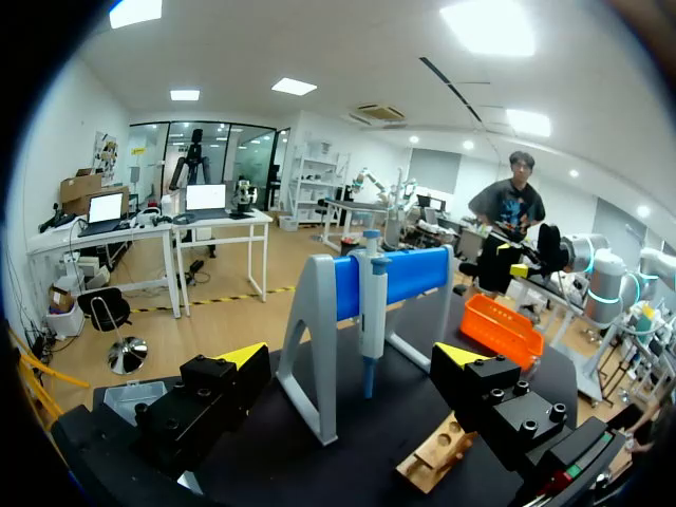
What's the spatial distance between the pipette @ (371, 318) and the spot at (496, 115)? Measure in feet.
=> 11.7 feet
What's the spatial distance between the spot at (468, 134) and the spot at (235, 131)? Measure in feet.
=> 17.0 feet
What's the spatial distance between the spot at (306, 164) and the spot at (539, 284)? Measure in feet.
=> 14.9 feet
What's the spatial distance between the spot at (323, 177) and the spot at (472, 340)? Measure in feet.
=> 15.7 feet
